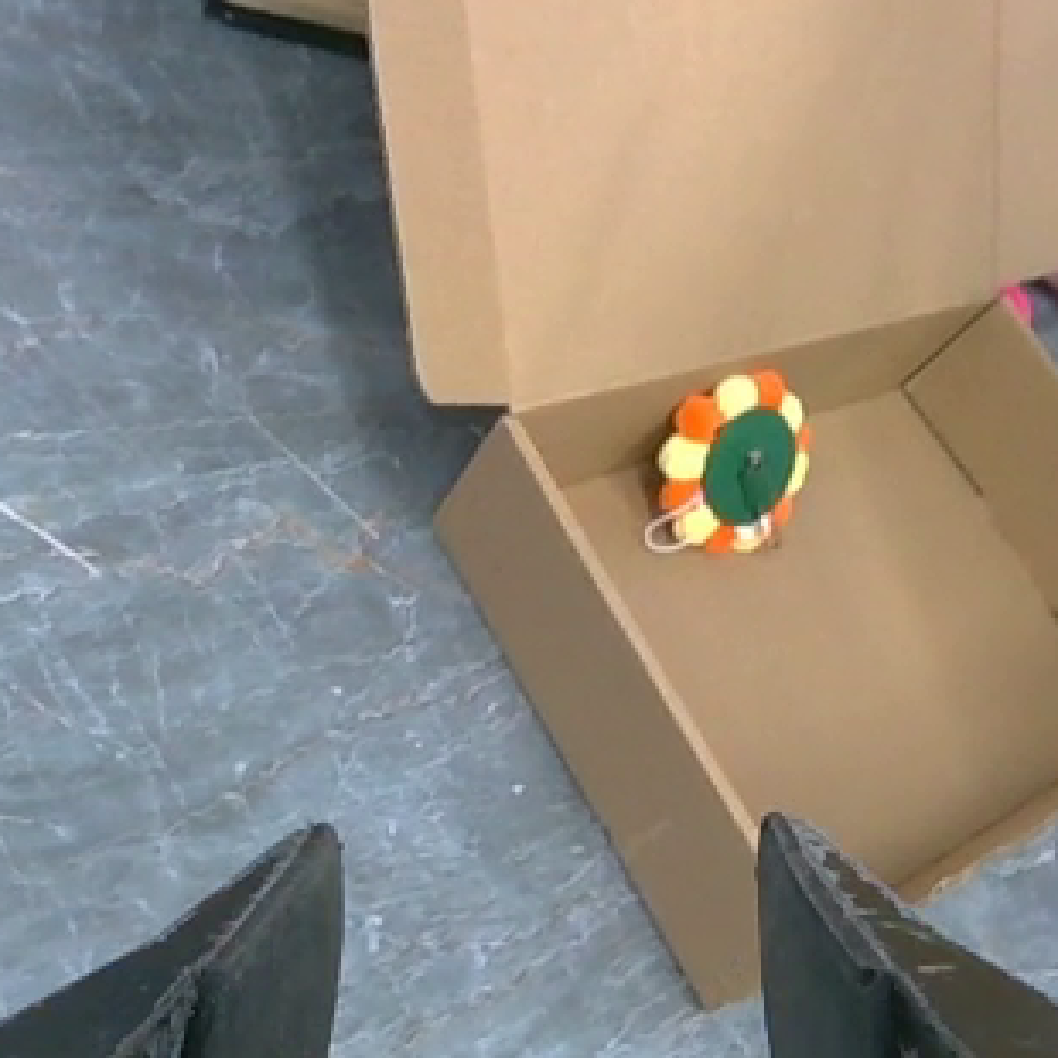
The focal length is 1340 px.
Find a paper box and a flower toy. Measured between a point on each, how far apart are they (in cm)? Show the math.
Paper box: at (721, 124), depth ≈ 42.2 cm
Flower toy: at (735, 452), depth ≈ 46.4 cm
Difference across the image ≈ 9.7 cm
Depth difference = 46.4 − 42.2 = 4.2 cm
Total distance = √(difference across the image² + depth difference²) = √(9.7² + 4.2²) = 10.6 cm
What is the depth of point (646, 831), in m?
0.399
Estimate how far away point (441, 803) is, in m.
0.398
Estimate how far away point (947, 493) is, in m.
0.566
